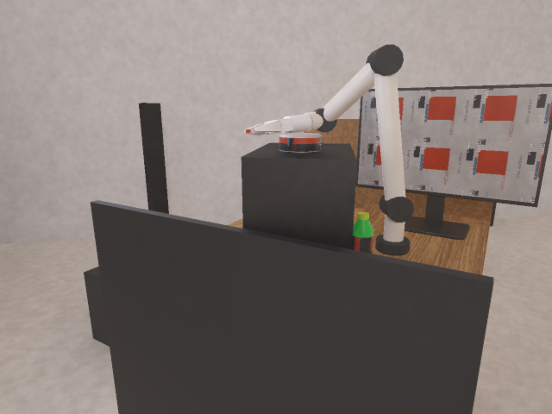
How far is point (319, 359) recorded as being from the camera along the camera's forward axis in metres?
0.617

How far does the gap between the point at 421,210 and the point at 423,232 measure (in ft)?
1.256

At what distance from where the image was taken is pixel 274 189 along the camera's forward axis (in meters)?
0.649

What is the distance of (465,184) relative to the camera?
1180 millimetres

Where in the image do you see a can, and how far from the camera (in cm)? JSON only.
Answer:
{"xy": [300, 143], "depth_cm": 68.5}

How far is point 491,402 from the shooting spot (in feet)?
5.168

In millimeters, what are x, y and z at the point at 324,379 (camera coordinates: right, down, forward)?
(82, 290, 621)

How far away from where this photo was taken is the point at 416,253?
105.0 centimetres

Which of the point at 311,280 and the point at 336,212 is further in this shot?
the point at 336,212

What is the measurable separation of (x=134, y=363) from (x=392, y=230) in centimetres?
76.1

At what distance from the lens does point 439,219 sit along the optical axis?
49.46 inches

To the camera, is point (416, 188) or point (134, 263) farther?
point (416, 188)

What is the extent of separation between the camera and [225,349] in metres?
0.731

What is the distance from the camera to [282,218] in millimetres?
661

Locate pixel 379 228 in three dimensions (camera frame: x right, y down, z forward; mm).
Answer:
(356, 73, 1271)

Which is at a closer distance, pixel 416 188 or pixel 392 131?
pixel 392 131

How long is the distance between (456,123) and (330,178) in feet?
2.430

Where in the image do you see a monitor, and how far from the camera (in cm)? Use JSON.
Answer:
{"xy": [462, 147], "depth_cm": 116.2}

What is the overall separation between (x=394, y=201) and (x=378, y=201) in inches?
26.17
